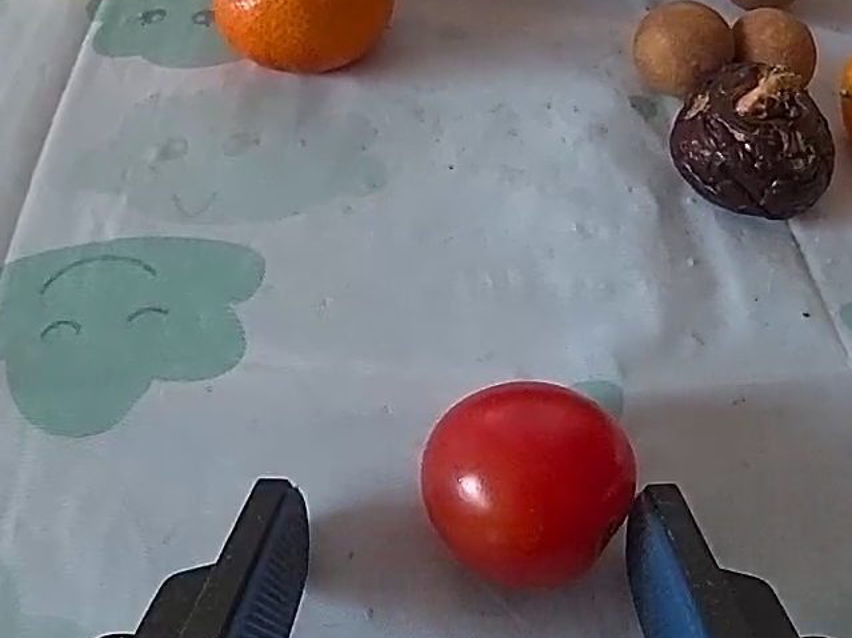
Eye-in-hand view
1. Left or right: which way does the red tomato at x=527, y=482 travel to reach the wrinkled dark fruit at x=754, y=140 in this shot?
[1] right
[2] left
[1] right
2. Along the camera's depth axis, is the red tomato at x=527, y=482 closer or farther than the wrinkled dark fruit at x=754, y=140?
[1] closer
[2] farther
[1] closer
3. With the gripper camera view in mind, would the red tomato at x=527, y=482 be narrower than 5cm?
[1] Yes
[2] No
[1] Yes
